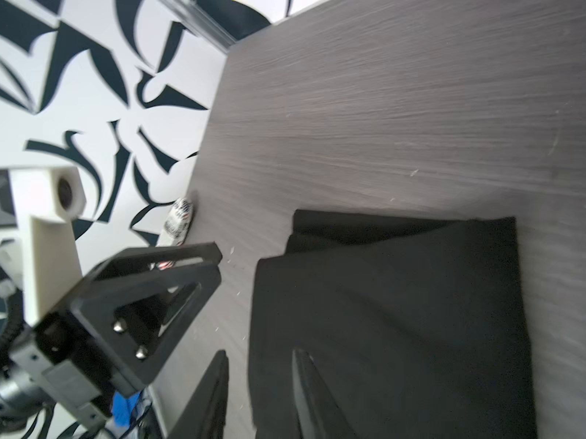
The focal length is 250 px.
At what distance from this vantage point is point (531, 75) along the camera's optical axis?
204mm

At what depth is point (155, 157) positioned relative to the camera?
553mm

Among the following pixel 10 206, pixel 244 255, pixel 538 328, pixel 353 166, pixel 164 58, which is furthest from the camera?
pixel 164 58

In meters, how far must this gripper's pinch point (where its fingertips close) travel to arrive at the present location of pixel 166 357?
0.089

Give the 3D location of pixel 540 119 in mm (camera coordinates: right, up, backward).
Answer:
(169, 65, -195)

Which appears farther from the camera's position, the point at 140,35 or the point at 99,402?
the point at 140,35

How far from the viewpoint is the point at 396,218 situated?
239 mm

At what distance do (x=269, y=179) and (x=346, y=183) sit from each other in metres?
0.130

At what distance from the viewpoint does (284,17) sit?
1.547 feet

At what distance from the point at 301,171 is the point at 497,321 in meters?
0.230

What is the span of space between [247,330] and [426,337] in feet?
0.736

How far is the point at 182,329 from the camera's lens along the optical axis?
0.488 feet

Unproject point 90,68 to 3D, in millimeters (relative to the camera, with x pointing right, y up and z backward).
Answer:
(-393, 276, -434)

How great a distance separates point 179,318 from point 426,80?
287 mm

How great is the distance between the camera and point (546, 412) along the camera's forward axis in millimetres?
163

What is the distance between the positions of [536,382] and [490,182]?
12.3 centimetres

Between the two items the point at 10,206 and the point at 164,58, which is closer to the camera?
the point at 10,206

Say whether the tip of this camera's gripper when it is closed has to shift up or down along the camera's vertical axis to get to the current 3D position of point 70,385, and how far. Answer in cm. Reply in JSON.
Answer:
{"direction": "down", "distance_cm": 3.1}

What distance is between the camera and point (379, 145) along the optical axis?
0.875ft

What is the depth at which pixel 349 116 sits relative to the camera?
0.983 feet

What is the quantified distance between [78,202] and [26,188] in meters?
0.029

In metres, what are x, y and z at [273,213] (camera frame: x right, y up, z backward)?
(-0.030, 0.008, -0.348)

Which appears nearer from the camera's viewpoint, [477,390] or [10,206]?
[10,206]

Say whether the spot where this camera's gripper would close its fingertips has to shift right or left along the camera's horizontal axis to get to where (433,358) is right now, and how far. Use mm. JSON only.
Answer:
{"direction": "right", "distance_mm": 108}

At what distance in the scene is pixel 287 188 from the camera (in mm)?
341

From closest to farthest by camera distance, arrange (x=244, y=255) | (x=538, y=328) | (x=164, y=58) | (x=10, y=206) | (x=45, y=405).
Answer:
(x=10, y=206) → (x=45, y=405) → (x=538, y=328) → (x=244, y=255) → (x=164, y=58)

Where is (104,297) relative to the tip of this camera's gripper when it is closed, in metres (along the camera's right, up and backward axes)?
(-0.090, 0.011, -0.030)
